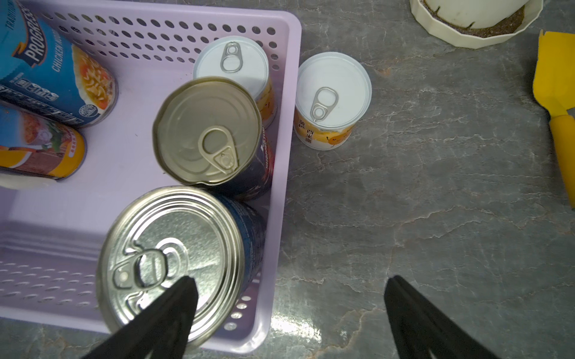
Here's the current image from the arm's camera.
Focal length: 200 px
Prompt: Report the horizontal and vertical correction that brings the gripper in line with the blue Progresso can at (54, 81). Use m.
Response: 0.233 to the left; 0.076 up

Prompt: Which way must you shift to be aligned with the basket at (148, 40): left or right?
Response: left

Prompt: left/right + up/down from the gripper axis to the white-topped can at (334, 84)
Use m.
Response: 0.043 to the right; 0.074 up

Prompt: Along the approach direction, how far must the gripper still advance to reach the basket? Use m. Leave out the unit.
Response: 0.199

